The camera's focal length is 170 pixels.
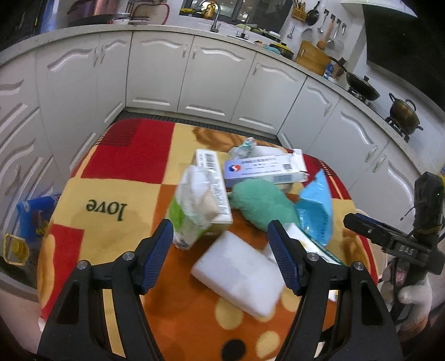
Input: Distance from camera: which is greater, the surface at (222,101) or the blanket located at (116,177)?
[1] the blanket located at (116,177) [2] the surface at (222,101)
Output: 2
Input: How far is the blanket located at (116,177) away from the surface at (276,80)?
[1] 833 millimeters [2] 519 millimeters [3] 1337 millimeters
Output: 3
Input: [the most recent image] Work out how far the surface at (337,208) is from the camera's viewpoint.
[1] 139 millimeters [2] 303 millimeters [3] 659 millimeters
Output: 2
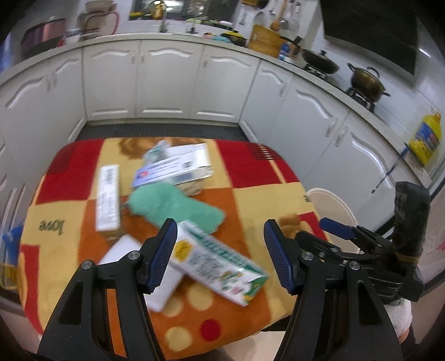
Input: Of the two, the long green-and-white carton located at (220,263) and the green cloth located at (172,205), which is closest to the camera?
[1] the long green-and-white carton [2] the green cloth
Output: 1
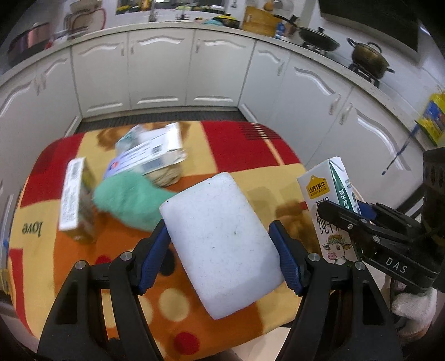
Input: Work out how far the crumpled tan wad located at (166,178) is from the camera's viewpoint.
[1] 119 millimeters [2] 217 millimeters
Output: 2
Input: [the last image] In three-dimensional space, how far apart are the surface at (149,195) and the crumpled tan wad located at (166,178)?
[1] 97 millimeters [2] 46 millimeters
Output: 2
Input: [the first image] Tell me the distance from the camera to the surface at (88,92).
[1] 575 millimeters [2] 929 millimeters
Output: 1
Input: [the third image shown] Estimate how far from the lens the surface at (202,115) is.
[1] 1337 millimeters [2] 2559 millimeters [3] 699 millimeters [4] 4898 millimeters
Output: 1
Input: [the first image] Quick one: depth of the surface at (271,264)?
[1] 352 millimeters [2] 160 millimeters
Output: 2
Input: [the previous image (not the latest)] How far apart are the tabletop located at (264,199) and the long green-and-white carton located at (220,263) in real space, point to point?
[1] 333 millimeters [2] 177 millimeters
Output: 2
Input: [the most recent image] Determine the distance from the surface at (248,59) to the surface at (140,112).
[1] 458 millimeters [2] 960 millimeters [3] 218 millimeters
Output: 2
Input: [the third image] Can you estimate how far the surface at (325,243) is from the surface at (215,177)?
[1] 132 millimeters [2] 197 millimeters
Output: 1
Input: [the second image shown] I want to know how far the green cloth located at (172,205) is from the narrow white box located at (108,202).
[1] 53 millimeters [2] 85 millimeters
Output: 2
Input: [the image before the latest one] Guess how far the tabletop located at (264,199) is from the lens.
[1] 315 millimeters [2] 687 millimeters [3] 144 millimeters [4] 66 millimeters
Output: 1
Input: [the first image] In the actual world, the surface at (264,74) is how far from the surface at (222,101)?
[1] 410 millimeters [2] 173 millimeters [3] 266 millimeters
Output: 1
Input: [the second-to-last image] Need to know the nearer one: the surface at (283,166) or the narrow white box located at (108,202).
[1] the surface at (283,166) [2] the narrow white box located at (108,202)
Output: 2
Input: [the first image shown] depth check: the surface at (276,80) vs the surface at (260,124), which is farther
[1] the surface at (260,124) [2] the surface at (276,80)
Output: 1
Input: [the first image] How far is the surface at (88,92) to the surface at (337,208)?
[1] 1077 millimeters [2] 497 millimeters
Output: 1
